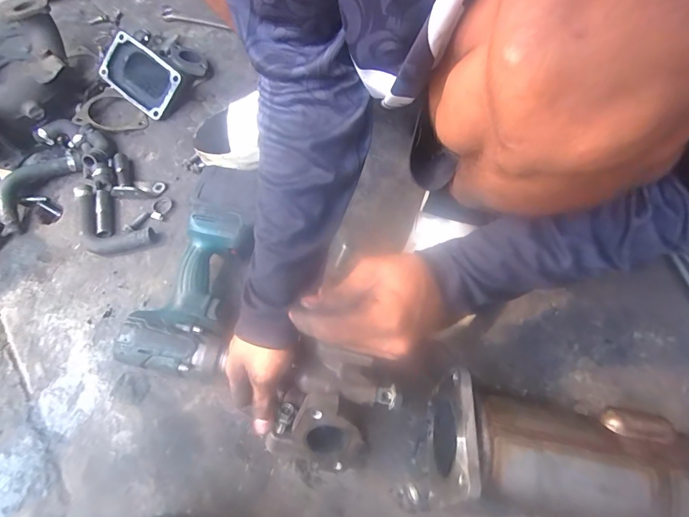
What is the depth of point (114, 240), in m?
0.59
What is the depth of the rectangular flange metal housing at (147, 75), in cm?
75.7
